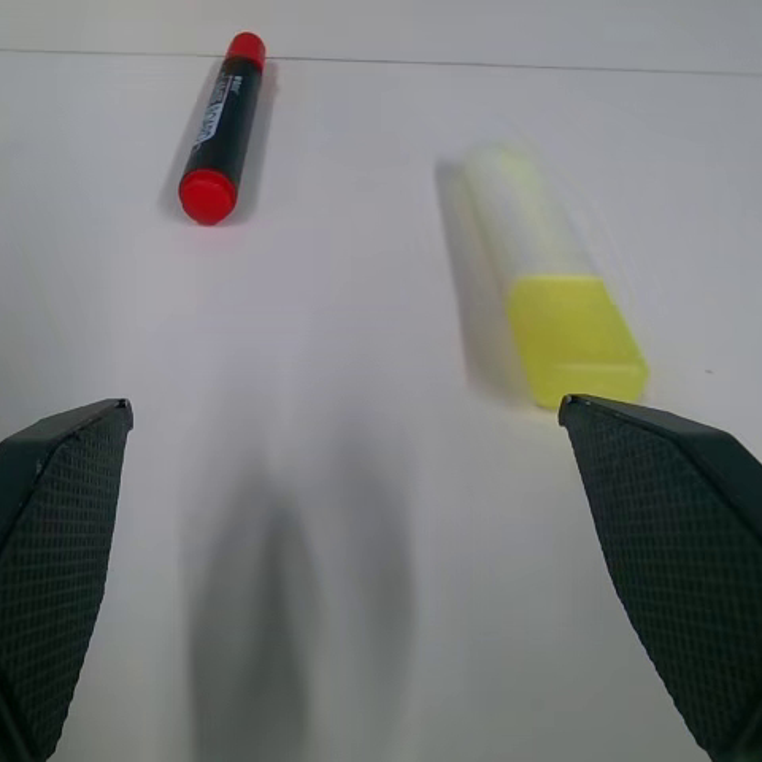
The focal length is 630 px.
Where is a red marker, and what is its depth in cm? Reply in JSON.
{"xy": [208, 189], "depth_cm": 20.2}
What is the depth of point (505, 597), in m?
0.13
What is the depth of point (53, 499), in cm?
7.1
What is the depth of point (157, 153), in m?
0.24
